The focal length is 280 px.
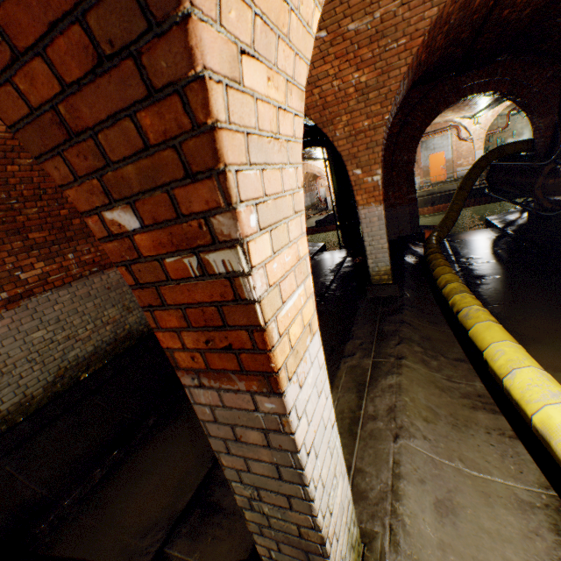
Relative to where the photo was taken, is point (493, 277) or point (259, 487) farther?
point (493, 277)

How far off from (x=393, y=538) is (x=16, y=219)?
5.89 meters

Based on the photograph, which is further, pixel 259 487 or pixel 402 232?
pixel 402 232

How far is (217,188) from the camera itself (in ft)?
2.34

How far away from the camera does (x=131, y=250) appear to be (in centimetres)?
93

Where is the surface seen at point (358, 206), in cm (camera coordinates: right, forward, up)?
(149, 540, 143)

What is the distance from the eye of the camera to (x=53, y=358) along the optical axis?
462 cm

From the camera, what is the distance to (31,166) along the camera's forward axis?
4055mm

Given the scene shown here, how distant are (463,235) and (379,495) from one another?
33.6 ft

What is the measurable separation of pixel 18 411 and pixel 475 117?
2471 centimetres

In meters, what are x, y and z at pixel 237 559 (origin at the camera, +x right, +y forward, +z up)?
(-0.35, 2.28, -2.27)

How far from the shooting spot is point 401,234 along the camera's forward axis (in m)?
9.69

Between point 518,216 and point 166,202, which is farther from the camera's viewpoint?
point 518,216

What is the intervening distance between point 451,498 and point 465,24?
655 cm

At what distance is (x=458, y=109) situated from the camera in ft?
49.6

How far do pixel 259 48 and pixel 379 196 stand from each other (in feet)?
16.1

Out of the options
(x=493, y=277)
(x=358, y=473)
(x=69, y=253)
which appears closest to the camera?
(x=358, y=473)

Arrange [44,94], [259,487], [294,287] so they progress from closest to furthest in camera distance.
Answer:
1. [44,94]
2. [294,287]
3. [259,487]

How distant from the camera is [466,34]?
509cm

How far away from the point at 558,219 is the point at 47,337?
1239cm

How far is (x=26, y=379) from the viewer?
4.28 metres

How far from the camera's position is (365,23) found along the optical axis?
345 cm

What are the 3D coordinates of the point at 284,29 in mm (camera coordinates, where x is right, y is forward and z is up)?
(12, 868, 777)
